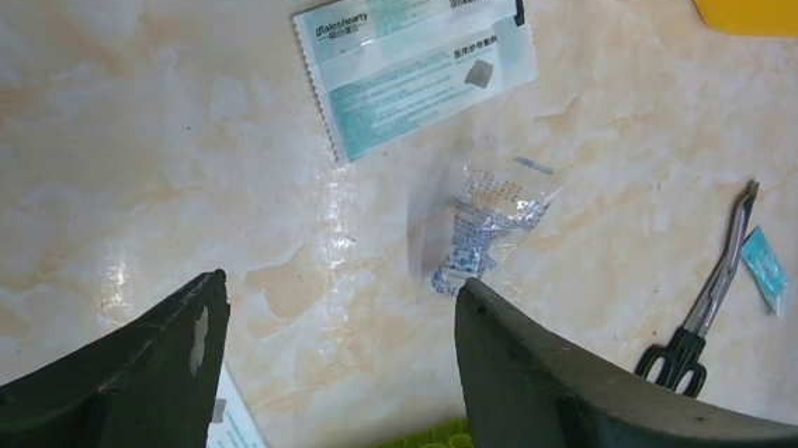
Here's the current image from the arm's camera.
What lateral offset separates the small teal-headed packet seen at [762, 263] from the gripper's fingertips? Use a full sentence.
Answer:
Relative to the jaws, the side-to-side position of the small teal-headed packet seen at [762, 263] is 10.5 inches to the right.
The small teal-headed packet seen at [762, 263] — how far ahead of the fingertips along the approach axis? Use a full sentence.
Answer:
The along-axis distance from the fingertips to the small teal-headed packet seen at [762, 263] works out to 5.5 inches.
